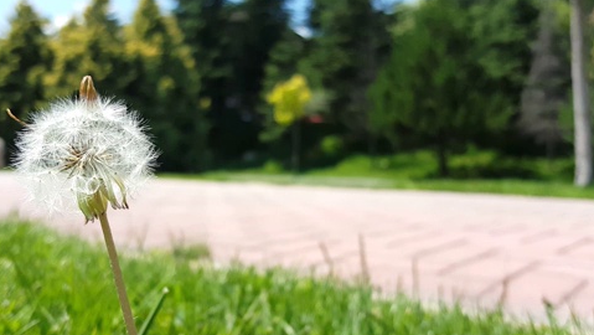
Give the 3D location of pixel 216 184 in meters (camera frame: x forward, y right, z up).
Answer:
(10.41, -1.32, -0.27)

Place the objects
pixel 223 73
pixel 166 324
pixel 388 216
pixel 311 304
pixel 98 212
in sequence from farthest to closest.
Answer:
1. pixel 223 73
2. pixel 388 216
3. pixel 311 304
4. pixel 166 324
5. pixel 98 212

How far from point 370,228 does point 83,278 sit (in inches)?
113

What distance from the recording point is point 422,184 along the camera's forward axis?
9948 millimetres

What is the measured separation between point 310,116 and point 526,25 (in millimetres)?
8860

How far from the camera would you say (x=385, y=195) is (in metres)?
7.94

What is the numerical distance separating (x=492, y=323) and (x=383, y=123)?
16.2 metres

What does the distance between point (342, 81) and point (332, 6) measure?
2977 millimetres

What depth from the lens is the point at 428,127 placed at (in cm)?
1684

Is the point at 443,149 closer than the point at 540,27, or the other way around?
the point at 443,149

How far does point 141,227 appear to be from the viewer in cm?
429

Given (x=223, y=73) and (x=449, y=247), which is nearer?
(x=449, y=247)

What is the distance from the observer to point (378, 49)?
25.8 meters

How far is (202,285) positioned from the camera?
1843 millimetres

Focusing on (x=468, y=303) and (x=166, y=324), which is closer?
(x=166, y=324)

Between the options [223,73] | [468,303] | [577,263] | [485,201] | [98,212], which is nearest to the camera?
[98,212]

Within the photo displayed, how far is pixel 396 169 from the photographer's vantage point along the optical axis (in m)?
22.1

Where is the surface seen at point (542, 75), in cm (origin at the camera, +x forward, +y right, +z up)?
(2128, 803, 303)

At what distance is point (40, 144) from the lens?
1.45 ft

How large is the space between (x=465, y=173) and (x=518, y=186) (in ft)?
30.0

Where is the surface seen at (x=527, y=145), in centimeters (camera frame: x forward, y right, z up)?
(2289, 811, 77)

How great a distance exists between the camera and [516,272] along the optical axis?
2.89 metres

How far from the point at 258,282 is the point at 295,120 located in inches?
855
